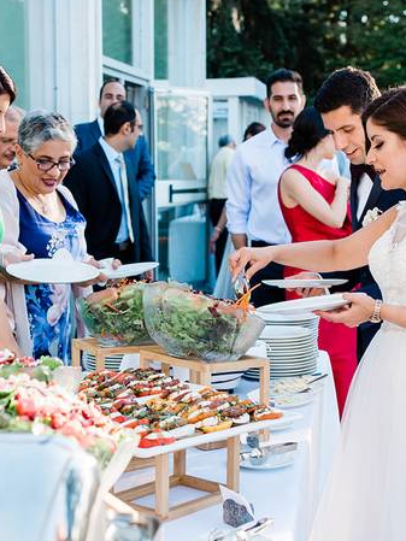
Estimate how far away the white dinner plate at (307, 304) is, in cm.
286.7
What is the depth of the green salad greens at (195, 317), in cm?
261.7
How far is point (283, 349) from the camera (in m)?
3.248
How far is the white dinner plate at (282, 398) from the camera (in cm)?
295.2
